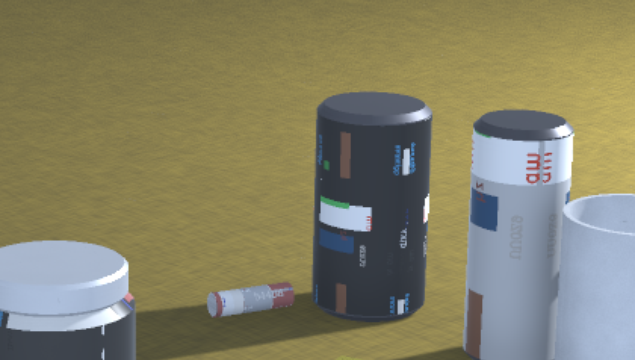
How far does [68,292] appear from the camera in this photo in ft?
2.984

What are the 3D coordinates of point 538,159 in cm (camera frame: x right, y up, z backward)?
(11.5, 1.1, -106.7)

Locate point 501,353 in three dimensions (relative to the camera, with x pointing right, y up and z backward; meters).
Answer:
(0.098, -0.093, -1.096)

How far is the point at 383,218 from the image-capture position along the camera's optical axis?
3.777 ft

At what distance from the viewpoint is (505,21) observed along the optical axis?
2.040 metres

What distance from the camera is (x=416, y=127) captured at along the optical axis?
114.6 centimetres

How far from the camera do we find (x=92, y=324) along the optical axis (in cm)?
91.7

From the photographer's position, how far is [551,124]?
3.537 feet

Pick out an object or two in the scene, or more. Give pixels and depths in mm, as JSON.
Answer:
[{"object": "can", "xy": [516, 238], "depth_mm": 1078}]

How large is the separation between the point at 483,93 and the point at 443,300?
1.797 ft

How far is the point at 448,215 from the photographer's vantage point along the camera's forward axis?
1382mm

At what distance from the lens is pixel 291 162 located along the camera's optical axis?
1.503 m
